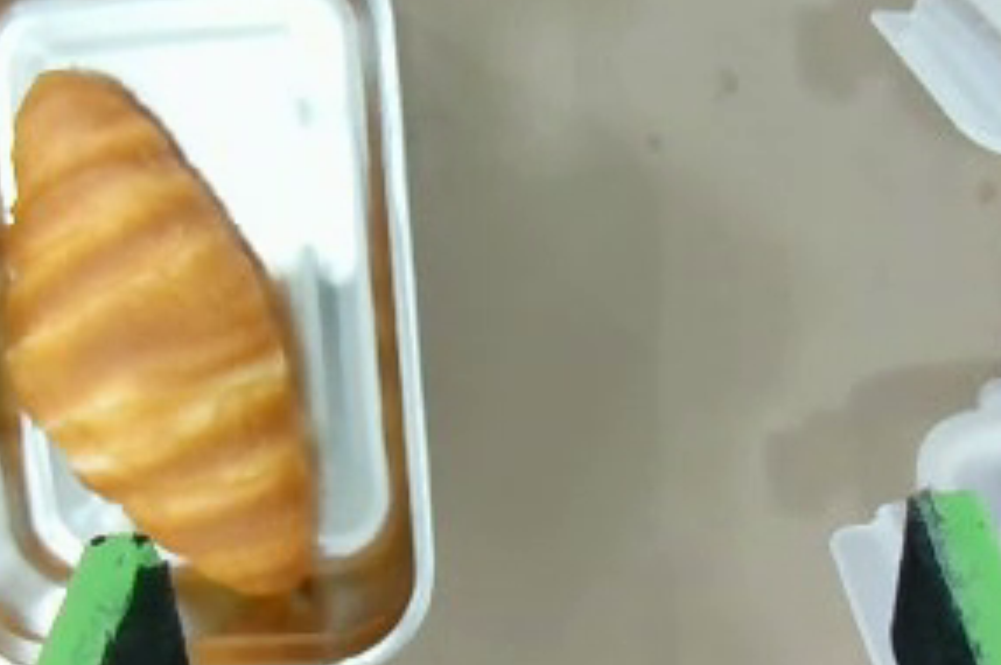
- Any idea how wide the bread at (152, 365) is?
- 7.0 centimeters.
